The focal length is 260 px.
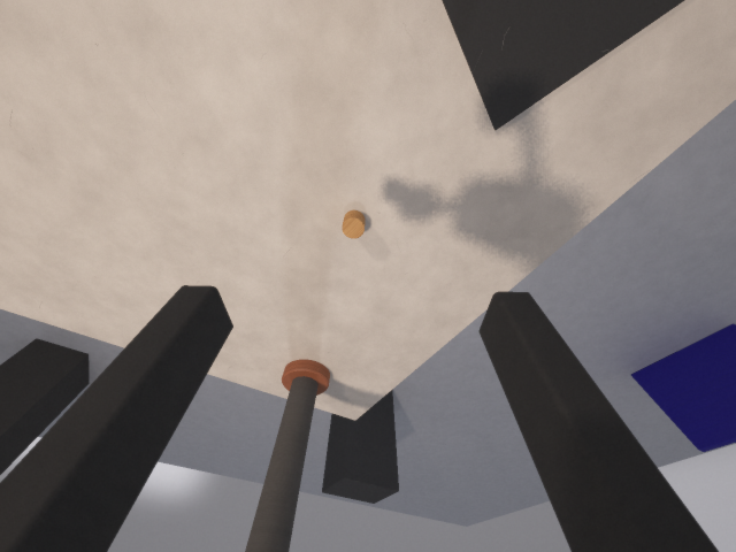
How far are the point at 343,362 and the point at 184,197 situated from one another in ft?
1.180

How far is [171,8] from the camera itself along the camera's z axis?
0.223 meters

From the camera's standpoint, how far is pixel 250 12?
8.79 inches

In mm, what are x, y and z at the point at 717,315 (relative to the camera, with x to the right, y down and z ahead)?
(2148, 244, 1619)

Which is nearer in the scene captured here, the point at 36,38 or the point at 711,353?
the point at 36,38

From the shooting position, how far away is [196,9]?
0.732 feet

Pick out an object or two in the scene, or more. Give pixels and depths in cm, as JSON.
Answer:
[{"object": "cylinder", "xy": [353, 224], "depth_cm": 30.7}]

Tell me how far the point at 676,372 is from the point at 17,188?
2984 mm

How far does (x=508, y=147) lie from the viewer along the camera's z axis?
280 mm

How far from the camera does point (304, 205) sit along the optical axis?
1.051ft

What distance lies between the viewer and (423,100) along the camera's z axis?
25.7 cm

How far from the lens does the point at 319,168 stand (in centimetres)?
29.5

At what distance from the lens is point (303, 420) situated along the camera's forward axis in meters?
0.423

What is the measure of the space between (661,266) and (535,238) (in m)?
1.742

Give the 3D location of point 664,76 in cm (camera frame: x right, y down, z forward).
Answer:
(27.5, -18.5, 24.4)

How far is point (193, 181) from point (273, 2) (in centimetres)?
19.1

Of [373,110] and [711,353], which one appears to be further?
[711,353]

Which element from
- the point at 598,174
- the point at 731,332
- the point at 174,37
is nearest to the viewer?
the point at 174,37
